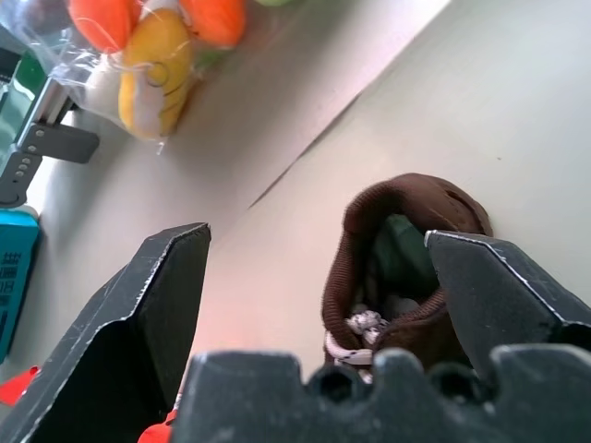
From where the camera stands, is point x=455, y=317 or point x=156, y=350 closer?

point x=156, y=350

From where the camera stands, is point x=159, y=389 or point x=43, y=248 closer?

point x=159, y=389

From where the camera stands, is point x=461, y=162 or point x=90, y=202 closer?

point x=461, y=162

